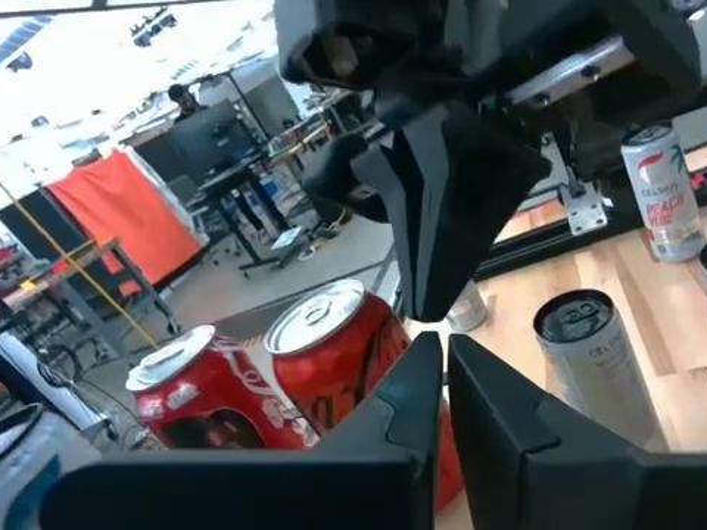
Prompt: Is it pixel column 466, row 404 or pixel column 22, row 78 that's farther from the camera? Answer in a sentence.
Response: In terms of distance to the camera, between pixel column 466, row 404 and pixel column 22, row 78 the larger belongs to pixel column 22, row 78.

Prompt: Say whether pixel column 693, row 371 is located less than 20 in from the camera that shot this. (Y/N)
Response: Y

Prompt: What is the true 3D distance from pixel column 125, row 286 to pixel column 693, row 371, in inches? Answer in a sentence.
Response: Measured point to point, pixel column 125, row 286 and pixel column 693, row 371 are 181.0 in apart.

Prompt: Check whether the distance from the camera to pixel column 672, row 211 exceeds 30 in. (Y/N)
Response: N

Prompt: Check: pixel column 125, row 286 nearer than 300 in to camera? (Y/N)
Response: Y

